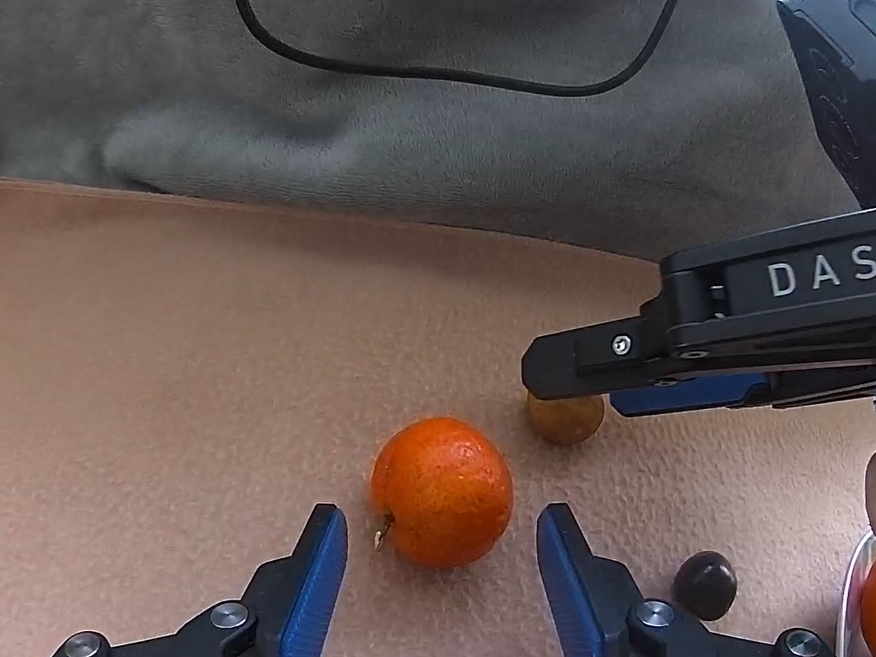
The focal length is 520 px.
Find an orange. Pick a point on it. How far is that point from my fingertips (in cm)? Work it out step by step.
Where the fingertips would meet: at (442, 518), depth ≈ 13.1 cm
Orange: at (439, 492), depth ≈ 12.5 cm
Forward = object depth - fingertip depth = 12.5 - 13.1 = -0.6 cm
Right of the fingertips ≈ -0.1 cm
Down from the fingertips ≈ -0.8 cm
Total distance = √(forward² + right² + down²) = √((-0.6)² + (-0.1)² + (-0.8)²) = 1.0 cm
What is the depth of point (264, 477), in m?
0.146
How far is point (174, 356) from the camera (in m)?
0.160
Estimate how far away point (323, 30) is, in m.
0.148
